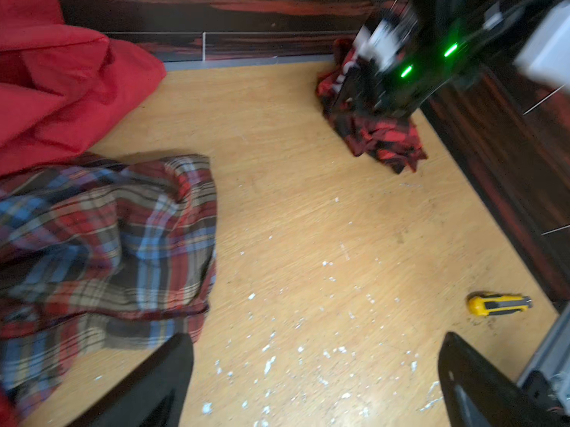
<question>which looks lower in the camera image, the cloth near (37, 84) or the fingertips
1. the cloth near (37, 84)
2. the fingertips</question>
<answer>2. the fingertips</answer>
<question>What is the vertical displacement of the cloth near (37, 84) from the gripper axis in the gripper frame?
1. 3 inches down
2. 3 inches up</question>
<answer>2. 3 inches up</answer>
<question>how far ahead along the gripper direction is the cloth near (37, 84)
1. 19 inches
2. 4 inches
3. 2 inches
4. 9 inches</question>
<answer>4. 9 inches</answer>
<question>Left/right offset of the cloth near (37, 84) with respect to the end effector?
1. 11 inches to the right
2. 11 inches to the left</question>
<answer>2. 11 inches to the left</answer>
